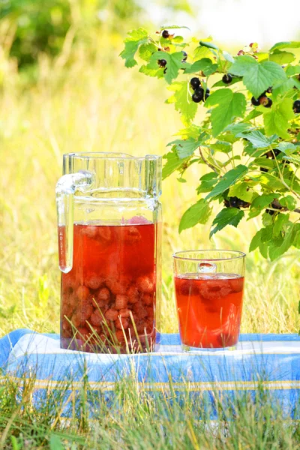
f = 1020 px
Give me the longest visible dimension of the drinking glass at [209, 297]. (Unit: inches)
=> Around 4.2 inches.
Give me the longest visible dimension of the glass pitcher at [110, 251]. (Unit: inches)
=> Around 8.5 inches.
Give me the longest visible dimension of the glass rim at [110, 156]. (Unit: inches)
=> Around 4.4 inches.
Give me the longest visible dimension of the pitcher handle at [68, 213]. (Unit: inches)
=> Around 4.2 inches.
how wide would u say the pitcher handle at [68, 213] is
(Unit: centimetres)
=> Around 1.8 centimetres.
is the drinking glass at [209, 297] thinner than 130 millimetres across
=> Yes.
